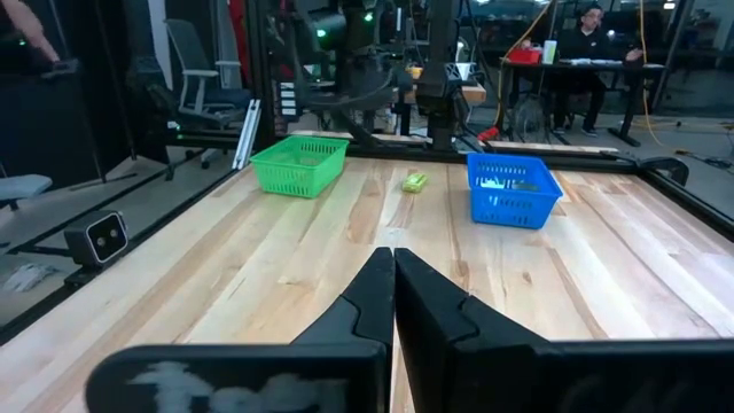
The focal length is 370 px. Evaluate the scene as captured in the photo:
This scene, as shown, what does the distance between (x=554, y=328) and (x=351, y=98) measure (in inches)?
15.92

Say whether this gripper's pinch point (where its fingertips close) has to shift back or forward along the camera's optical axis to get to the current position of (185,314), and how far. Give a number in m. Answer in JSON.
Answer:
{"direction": "forward", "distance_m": 0.228}

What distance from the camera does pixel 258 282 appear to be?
1.257 ft

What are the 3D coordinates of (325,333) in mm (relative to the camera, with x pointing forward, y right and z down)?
(61, -6, 21)

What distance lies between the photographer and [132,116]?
278.3 cm

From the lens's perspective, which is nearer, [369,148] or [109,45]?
[369,148]

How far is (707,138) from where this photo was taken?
385.9cm

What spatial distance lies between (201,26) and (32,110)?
1531 mm

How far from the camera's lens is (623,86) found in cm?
366.9

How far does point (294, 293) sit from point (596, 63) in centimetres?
372.3

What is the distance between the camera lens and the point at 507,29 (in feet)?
10.900

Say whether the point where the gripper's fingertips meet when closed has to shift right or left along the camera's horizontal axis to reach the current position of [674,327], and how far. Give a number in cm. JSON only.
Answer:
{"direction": "right", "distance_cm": 26.9}

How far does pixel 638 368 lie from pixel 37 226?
266.3 centimetres

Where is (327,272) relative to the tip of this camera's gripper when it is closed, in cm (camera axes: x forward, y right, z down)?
(29.3, -5.1, 5.3)

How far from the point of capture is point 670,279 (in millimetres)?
398

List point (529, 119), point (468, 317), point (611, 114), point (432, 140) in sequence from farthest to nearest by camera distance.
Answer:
point (611, 114)
point (529, 119)
point (432, 140)
point (468, 317)

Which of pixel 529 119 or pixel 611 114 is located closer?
pixel 529 119

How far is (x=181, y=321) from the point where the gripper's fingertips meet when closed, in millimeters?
293

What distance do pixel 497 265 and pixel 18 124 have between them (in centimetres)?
273.3

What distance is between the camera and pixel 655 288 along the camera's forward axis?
0.384 m

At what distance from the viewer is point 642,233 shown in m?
0.490

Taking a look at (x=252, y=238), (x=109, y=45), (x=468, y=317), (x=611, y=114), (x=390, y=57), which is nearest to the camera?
(x=468, y=317)

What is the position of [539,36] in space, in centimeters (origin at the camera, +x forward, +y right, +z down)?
(331.6, 156.6, -152.4)

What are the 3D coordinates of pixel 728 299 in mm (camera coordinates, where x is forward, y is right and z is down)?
(368, 362, 93)

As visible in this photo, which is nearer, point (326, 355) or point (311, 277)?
point (326, 355)

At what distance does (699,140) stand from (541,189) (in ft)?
15.250

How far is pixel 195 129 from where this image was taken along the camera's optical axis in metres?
0.829
